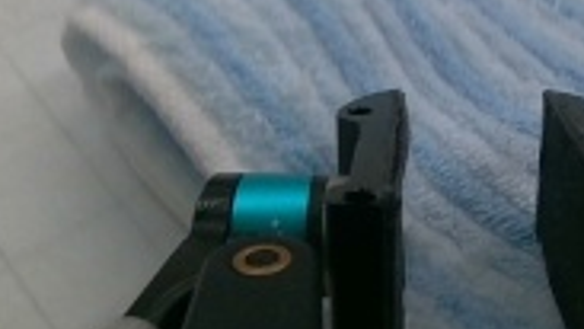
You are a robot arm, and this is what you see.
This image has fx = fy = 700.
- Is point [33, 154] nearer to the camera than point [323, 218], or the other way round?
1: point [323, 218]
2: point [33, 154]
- 1
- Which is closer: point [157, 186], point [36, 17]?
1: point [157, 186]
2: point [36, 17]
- 1
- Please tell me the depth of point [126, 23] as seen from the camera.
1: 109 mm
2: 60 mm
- 1
